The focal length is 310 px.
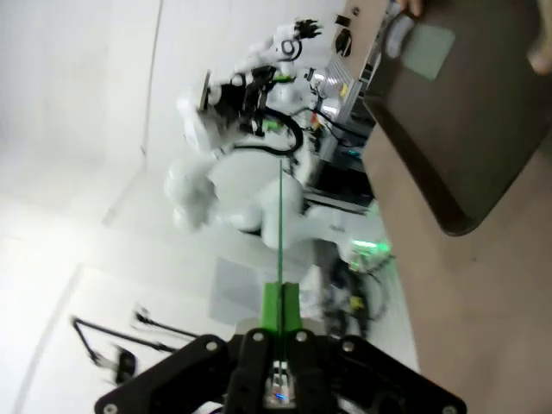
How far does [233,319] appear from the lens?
1.103 m

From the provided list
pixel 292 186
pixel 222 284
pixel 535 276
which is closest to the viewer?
pixel 535 276

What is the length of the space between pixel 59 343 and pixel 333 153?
8.182ft

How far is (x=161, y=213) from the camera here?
316.2cm

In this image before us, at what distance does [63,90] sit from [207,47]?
1801mm

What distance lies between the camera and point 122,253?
2631mm

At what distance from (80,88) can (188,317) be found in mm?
2713

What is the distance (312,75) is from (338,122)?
0.783m

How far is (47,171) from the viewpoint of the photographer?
296.0cm

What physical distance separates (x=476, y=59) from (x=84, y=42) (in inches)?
136.48

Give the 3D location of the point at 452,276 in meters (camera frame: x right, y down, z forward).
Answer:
(0.300, 0.103, 0.459)

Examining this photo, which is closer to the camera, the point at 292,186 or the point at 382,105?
the point at 382,105

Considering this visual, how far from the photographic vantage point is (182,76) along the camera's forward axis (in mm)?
2757

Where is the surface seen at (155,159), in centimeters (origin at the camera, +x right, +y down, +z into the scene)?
(-143.4, -67.4, 343.1)

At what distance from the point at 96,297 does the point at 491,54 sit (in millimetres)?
2763

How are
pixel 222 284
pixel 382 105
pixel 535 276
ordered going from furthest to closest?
pixel 222 284 → pixel 382 105 → pixel 535 276

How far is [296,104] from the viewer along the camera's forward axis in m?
1.880

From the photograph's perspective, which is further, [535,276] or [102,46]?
[102,46]

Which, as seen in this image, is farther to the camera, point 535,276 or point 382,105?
point 382,105

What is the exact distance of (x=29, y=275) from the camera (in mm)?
2049

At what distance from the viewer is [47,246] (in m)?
2.332

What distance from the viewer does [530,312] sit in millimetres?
281

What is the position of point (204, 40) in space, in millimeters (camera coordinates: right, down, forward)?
(-670, -1648, 2511)
